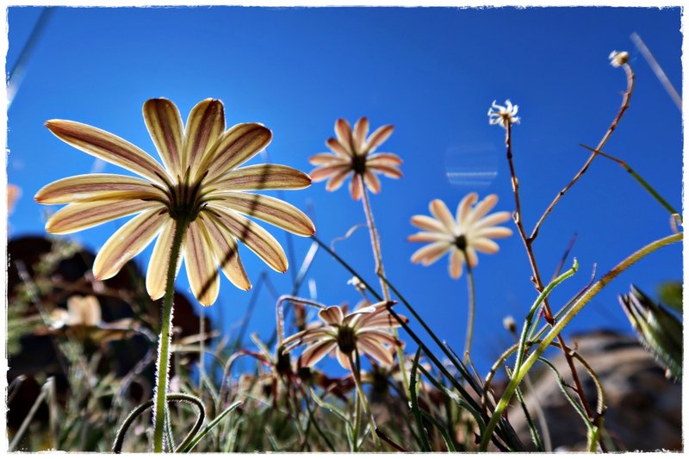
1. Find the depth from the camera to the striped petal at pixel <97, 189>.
Approx. 6.3 in
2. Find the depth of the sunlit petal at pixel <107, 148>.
Approx. 6.2 in
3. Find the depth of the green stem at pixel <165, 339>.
Approx. 5.5 in
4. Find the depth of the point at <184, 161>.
Approx. 6.5 in
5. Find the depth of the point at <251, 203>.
Approx. 6.7 in
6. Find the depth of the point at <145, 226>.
Approx. 6.7 in
